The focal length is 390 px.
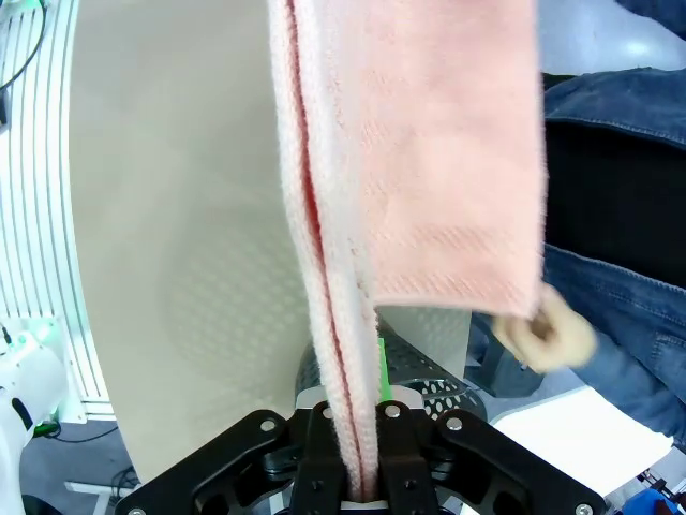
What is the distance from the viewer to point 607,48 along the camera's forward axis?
151.1 centimetres

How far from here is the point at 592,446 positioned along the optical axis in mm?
853

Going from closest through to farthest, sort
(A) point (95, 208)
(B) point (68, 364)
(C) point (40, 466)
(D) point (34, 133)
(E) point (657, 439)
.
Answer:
1. (A) point (95, 208)
2. (D) point (34, 133)
3. (B) point (68, 364)
4. (E) point (657, 439)
5. (C) point (40, 466)

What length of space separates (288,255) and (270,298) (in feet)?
0.217

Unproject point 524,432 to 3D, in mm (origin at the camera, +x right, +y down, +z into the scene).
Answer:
(401, 373, 743)

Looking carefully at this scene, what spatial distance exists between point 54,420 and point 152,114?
666 millimetres

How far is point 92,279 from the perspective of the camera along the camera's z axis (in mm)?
465

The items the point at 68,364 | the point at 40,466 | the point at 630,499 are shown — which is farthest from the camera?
the point at 630,499

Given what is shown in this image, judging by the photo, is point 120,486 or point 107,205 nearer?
point 107,205

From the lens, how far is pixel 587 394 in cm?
77.4

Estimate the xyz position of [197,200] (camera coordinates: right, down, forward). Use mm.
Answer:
(-192, -85, 477)

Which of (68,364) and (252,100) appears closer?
(252,100)

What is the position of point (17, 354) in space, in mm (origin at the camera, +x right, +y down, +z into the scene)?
(-604, 165, 518)

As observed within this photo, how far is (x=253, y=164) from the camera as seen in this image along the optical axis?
18.98 inches

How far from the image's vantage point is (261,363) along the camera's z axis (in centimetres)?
55.4

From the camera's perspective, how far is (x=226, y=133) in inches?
18.27

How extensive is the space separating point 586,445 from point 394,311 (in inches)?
30.53

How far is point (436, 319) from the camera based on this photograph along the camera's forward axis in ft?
1.986

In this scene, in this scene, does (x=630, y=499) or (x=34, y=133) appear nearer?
(x=34, y=133)

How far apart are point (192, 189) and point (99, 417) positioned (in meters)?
0.556

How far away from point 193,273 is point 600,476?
132.5cm

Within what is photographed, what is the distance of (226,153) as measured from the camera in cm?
47.1

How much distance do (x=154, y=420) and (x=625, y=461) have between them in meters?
1.419
